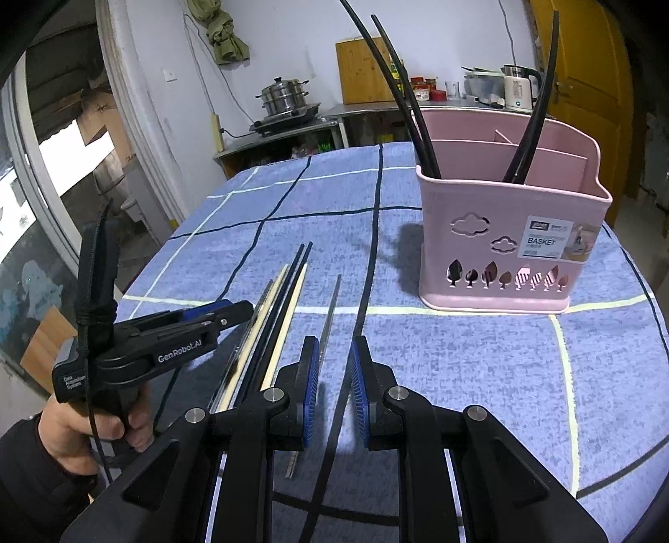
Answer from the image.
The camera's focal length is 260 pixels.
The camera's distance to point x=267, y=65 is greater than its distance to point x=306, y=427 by 111.7 cm.
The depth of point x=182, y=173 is 106.4 cm.
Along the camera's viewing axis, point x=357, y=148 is 52.2 cm out.
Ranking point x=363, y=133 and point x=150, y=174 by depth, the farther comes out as point x=363, y=133.
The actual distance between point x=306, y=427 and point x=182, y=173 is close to 138.3 cm.
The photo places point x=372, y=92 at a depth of 118.7 cm.
